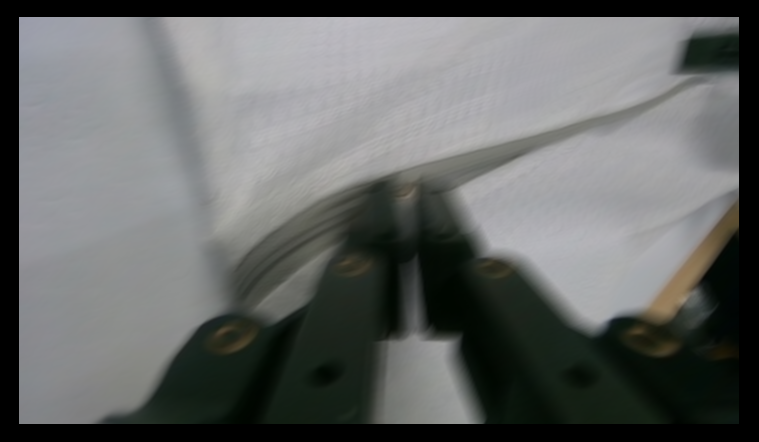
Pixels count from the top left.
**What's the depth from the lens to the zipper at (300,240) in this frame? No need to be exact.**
4 inches, roughly.

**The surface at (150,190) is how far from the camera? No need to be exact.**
4 inches or so.

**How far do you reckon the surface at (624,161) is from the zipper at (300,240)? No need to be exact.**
roughly 7 inches

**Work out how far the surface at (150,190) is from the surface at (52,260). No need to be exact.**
1 inch or so.

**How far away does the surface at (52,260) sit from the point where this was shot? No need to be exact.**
I'd say 3 inches.

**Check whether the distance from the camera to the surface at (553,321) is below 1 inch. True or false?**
false

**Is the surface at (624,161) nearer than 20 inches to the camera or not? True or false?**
true

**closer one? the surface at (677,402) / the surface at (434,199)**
It looks like the surface at (677,402) is nearer.

